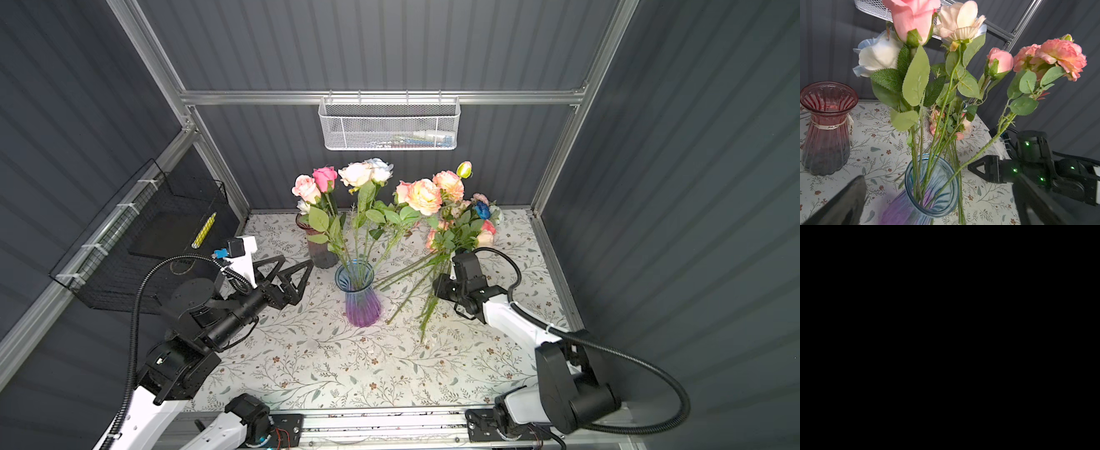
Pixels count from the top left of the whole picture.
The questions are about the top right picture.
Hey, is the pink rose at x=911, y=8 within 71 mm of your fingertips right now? No
